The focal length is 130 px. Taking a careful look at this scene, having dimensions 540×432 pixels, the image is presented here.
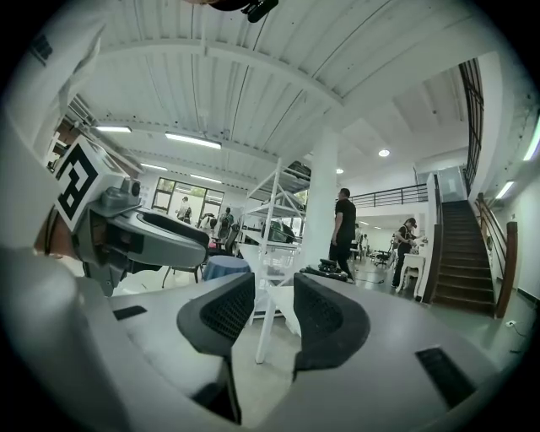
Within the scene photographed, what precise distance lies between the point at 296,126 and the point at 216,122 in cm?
151.2

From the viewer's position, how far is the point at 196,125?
213.0 centimetres

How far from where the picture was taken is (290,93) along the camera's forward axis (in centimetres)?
134.4

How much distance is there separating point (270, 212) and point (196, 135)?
8.297ft

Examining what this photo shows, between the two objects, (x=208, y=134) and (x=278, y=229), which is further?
(x=208, y=134)

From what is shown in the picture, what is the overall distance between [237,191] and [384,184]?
7210mm

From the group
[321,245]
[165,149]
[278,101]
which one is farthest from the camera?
[165,149]

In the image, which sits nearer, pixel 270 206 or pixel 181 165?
pixel 270 206

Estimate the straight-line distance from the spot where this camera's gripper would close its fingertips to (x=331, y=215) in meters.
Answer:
1.477

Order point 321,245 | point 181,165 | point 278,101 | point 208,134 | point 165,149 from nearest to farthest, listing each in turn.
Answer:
point 321,245 → point 278,101 → point 208,134 → point 165,149 → point 181,165

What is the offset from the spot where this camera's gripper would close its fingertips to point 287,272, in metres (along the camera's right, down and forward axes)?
(0.217, 0.780, 1.518)

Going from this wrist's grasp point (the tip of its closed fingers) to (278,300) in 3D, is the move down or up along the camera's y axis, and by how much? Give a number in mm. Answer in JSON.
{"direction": "down", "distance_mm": 498}

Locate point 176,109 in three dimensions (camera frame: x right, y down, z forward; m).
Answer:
(-1.760, -1.882, 1.653)

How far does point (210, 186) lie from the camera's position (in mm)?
5052

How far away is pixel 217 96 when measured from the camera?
4.830ft

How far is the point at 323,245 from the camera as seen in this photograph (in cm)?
134.6

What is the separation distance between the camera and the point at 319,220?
1.359 meters

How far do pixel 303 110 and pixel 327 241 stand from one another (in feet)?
6.156

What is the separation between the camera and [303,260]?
1371mm

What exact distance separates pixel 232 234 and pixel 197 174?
328.7 cm

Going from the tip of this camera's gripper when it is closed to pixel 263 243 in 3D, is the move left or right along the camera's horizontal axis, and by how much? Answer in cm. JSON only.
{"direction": "left", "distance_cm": 8.1}

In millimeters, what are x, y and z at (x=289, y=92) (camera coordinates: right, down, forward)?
(240, -1583, 1333)

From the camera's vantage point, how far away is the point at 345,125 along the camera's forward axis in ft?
4.623

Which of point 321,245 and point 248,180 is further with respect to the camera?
point 248,180

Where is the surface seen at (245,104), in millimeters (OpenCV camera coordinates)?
(-414, -1653, 1619)

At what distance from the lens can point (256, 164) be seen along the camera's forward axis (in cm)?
373.5

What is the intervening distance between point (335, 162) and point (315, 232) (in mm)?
957
